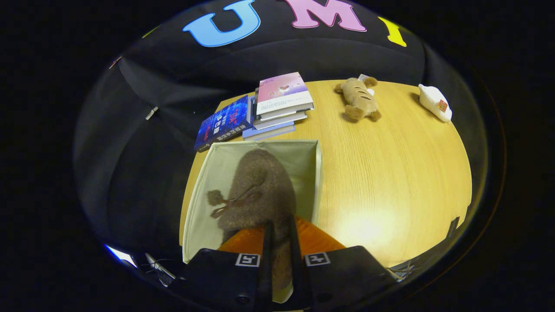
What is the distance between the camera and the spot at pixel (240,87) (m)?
approximately 0.653 m
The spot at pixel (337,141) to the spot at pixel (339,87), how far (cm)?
approximately 27.8 cm
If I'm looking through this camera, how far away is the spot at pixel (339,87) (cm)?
approximately 43.8 cm
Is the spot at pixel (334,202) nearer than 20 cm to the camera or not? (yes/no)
no
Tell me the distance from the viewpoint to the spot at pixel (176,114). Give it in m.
approximately 0.677 m
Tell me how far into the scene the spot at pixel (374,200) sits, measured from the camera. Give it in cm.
approximately 26.4 cm
